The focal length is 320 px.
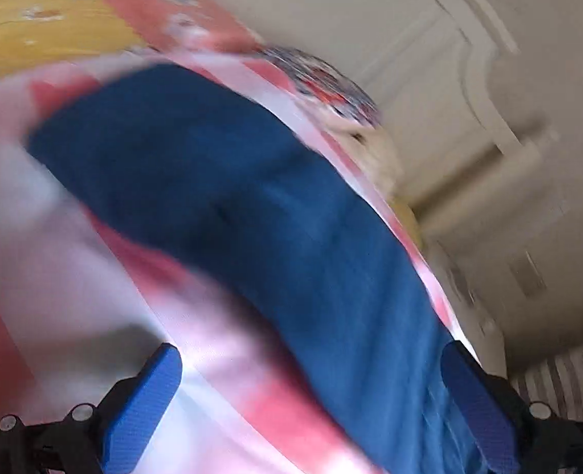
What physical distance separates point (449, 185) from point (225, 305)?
955mm

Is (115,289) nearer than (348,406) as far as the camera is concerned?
Yes

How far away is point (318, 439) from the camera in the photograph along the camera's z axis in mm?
135

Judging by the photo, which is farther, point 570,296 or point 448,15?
point 570,296

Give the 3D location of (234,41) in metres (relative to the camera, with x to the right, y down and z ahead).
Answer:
(-0.169, -0.559, 0.768)

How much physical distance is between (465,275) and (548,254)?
330 mm

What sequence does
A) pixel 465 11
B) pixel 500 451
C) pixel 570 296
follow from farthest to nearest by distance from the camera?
pixel 570 296 → pixel 465 11 → pixel 500 451

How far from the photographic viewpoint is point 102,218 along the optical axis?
4.81 inches

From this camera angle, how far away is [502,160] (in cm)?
78.2

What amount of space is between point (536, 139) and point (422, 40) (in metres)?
0.456

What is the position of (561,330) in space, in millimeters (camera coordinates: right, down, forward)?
(1059, 350, 863)

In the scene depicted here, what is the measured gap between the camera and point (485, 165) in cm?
82.4

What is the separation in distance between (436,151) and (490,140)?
17.9cm

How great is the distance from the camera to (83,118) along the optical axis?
13.2 cm

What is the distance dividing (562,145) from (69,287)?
1.140m

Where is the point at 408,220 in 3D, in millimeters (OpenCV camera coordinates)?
(352, -54, 912)

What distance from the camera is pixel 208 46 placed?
0.708 metres

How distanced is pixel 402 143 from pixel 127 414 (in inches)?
39.80

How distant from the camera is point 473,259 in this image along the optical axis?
3.171 ft

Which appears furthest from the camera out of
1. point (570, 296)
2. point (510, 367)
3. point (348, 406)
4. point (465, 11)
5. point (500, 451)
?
point (510, 367)

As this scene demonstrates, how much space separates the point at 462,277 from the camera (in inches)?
37.78

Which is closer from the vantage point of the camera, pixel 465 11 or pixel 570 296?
pixel 465 11

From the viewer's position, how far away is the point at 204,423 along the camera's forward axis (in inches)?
4.15
